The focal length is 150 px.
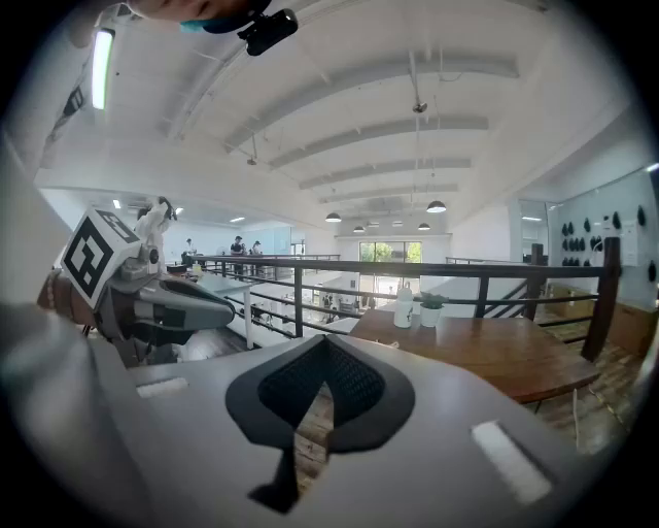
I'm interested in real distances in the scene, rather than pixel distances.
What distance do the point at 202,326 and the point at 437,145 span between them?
469.7cm

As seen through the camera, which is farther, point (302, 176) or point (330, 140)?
point (302, 176)

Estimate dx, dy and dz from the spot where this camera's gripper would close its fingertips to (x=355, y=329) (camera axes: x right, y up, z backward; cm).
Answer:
(14.1, -26.8, -56.6)

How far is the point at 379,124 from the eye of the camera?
8.556ft

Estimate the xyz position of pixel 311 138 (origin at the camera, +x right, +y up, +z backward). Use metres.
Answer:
(-0.355, 2.840, -3.130)

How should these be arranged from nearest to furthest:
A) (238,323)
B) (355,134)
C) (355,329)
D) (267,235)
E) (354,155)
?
1. (355,329)
2. (238,323)
3. (355,134)
4. (354,155)
5. (267,235)

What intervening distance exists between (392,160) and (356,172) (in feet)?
3.754

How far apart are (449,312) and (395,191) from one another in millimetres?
5306

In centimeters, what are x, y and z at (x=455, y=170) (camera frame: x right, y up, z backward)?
(362.6, 249.2, -328.4)

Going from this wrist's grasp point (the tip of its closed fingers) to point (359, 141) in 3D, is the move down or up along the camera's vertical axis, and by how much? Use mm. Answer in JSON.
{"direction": "up", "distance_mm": 2720}

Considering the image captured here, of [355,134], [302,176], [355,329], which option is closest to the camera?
[355,329]

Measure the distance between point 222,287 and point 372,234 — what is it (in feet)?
19.485

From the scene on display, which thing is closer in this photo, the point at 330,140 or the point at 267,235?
the point at 330,140

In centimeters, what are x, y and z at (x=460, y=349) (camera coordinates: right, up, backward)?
(49.8, -33.3, -42.5)

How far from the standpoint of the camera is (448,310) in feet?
2.709

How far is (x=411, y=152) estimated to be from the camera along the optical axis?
3256mm

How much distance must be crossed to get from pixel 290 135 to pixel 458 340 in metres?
4.228

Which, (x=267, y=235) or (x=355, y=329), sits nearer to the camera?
(x=355, y=329)

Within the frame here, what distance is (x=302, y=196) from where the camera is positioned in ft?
17.850

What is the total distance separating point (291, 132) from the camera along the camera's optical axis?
285.4 cm

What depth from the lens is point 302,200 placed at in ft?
17.925

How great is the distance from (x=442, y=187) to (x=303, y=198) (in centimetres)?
489.0

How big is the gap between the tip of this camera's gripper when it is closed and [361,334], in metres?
0.608

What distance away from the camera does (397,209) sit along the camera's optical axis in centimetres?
600.8

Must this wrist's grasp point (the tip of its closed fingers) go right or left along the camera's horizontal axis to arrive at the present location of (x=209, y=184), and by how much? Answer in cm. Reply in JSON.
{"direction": "left", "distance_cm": 283.2}

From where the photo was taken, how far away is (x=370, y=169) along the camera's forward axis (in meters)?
4.263

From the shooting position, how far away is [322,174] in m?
4.722
